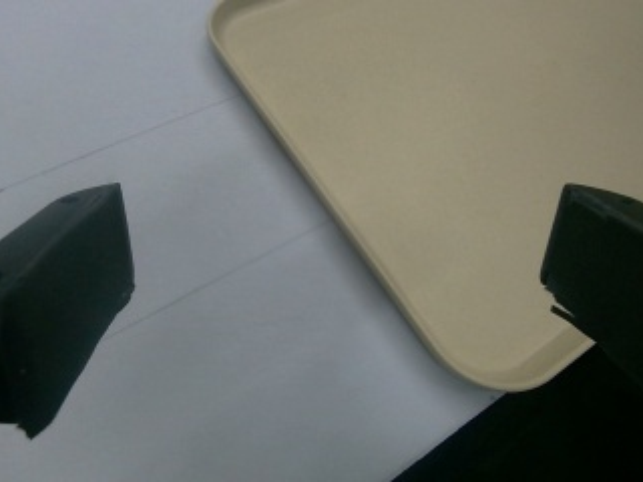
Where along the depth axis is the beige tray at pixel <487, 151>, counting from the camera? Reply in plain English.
In camera coordinates, the beige tray at pixel <487, 151> has a depth of 240 millimeters.
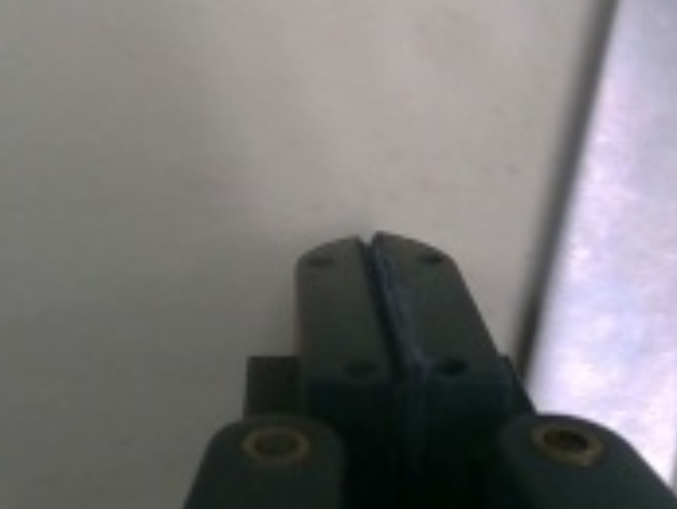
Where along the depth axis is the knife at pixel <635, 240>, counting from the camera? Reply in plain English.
In camera coordinates, the knife at pixel <635, 240> has a depth of 115 millimeters.
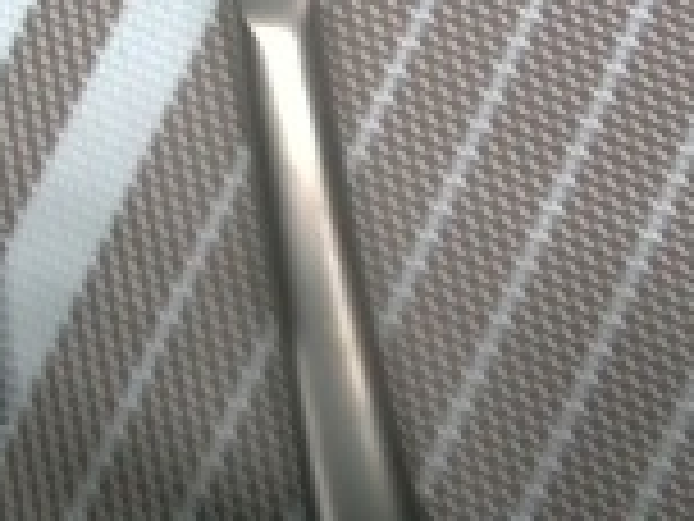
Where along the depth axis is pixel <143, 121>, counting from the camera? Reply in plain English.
In camera coordinates, pixel <143, 121> has a depth of 128 millimeters.
